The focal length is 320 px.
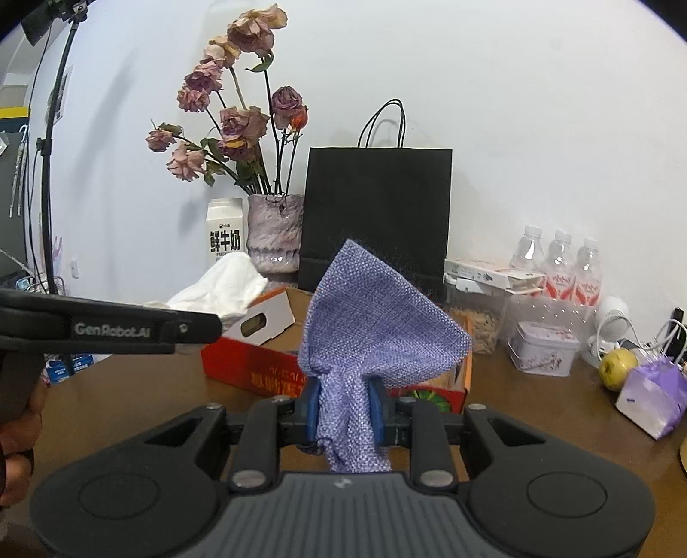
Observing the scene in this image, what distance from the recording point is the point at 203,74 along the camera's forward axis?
1.186 ft

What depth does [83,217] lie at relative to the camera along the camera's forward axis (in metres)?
1.002

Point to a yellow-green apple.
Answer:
(616,369)

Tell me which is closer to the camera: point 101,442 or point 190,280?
point 101,442

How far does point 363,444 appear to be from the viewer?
0.113m

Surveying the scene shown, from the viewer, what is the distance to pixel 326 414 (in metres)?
0.117

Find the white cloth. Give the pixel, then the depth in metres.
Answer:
(223, 288), 0.211 metres

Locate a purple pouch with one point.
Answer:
(653, 393)

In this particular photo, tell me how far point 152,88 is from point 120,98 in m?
0.228

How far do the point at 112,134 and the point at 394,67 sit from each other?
1028mm

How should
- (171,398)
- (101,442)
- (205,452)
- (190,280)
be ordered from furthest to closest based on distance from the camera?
1. (190,280)
2. (171,398)
3. (101,442)
4. (205,452)

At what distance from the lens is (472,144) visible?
500mm

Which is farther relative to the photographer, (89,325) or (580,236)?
(580,236)

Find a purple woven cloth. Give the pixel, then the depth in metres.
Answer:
(378,331), 0.164 metres

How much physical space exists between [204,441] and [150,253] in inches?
40.31

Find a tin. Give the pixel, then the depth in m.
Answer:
[543,350], 0.426 m

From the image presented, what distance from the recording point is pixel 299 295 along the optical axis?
1.867 feet

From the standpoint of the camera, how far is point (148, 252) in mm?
877

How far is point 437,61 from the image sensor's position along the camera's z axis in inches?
18.25

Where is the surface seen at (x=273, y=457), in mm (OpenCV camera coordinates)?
(-16, 33, 65)

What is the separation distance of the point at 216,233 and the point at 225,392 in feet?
1.048

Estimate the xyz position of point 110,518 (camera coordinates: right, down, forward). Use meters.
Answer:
(-0.041, 0.036, 0.035)

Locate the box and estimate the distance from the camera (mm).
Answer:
(249, 365), 357 mm
